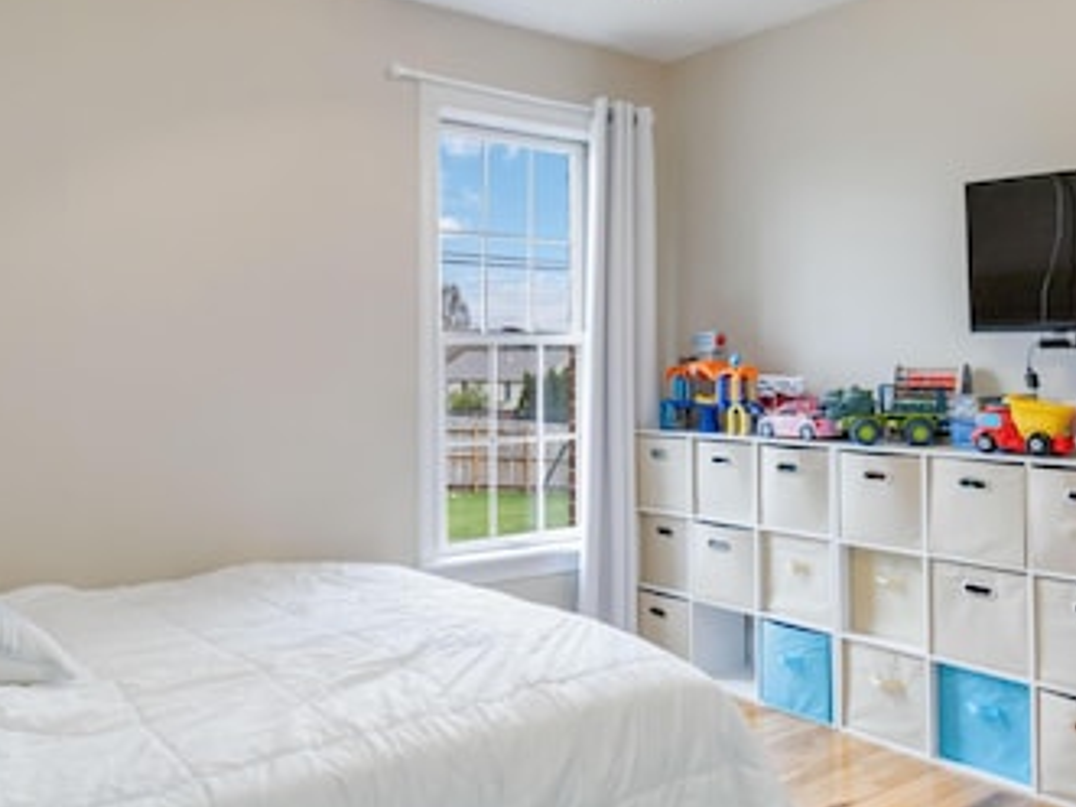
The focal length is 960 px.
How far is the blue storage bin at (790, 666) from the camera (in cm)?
352.7
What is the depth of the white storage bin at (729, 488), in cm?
372.7
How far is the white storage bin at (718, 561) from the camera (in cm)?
375.8
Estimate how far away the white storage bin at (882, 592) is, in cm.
326.4
